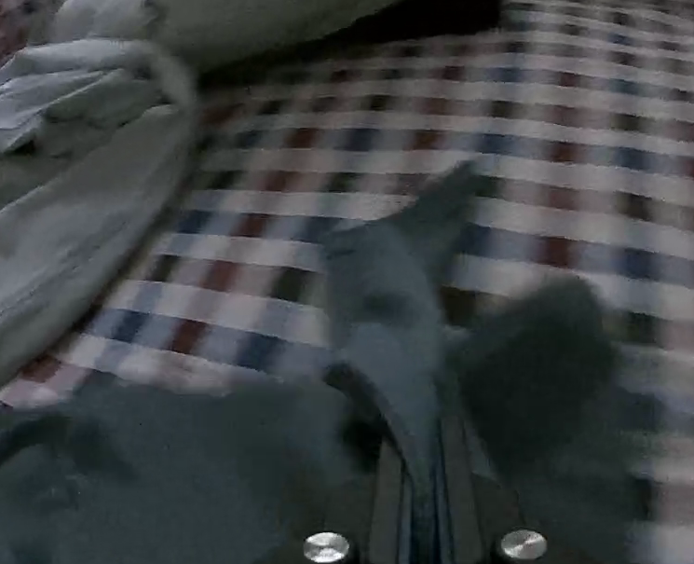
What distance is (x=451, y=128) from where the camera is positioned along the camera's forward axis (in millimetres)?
405

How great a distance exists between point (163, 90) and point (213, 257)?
147 mm

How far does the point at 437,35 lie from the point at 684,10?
11.23 inches

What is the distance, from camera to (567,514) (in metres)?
0.21

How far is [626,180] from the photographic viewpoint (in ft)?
1.12

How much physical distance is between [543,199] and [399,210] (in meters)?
0.09

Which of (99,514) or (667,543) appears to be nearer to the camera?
(667,543)

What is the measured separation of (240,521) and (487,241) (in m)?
0.20

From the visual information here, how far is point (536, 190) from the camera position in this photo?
347mm

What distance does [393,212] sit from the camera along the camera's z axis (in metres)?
0.35

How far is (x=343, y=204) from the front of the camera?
37.4cm

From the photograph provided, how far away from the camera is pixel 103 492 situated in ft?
0.81

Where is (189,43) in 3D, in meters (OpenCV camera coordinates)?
(-0.142, -0.206, 0.459)

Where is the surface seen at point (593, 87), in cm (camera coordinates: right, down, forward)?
(19.5, -15.8, 41.1)

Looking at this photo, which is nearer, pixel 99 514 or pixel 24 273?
pixel 99 514

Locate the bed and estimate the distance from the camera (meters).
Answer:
[571, 124], 0.387 meters

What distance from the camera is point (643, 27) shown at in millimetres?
471

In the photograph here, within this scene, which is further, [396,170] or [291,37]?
[291,37]
